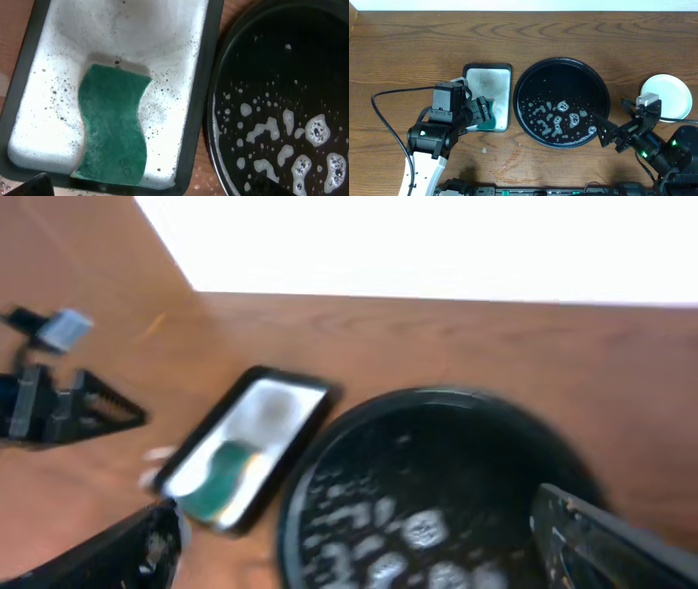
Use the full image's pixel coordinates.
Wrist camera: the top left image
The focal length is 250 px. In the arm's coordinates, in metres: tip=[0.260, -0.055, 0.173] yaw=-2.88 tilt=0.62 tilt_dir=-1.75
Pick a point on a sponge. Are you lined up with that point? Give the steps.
Sponge: pixel (110, 128)
Spot straight below the gripper: (106, 150)
Gap right in the picture ≈ 0.003 m
Gap up in the picture ≈ 0.021 m
Picture right, in the arm's axes = (cos(yaw), sin(yaw)) = (cos(-2.88), sin(-2.88)) = (-0.966, -0.259)
Picture up, in the arm's axes = (-sin(yaw), cos(yaw)) = (0.259, -0.966)
Move = gap right · picture right + gap up · picture up = 0.003 · (-0.966, -0.259) + 0.021 · (0.259, -0.966) = (0.003, -0.021) m
New position = tip + move = (0.260, -0.055) + (0.003, -0.021) = (0.263, -0.076) m
Distance to move = √(0.003² + (-0.021)²) = 0.021 m
Lined up (within 0.02 m)? 0.021 ≥ 0.02, so no
